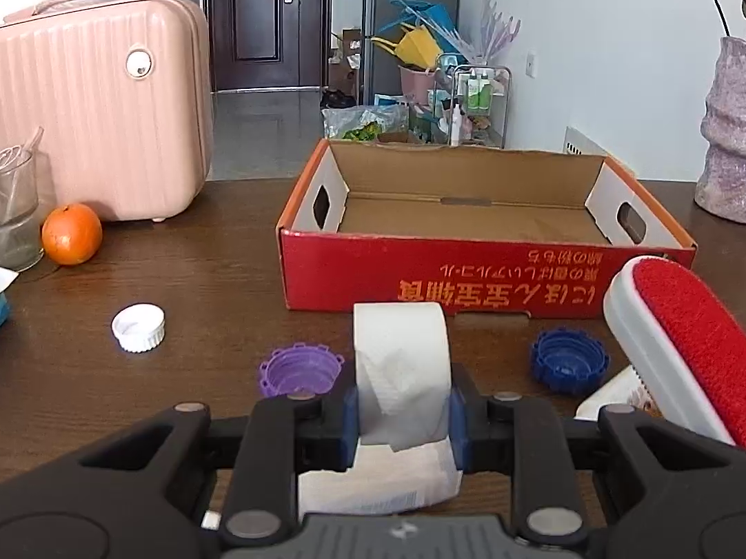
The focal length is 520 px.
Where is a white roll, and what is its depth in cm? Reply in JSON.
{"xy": [402, 355], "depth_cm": 13.1}
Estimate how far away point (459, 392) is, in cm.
11.4
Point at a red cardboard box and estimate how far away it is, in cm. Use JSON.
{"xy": [471, 258], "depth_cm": 36.7}
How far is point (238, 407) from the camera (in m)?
0.300
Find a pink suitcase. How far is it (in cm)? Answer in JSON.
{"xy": [107, 65], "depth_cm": 40.9}
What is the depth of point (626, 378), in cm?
29.9
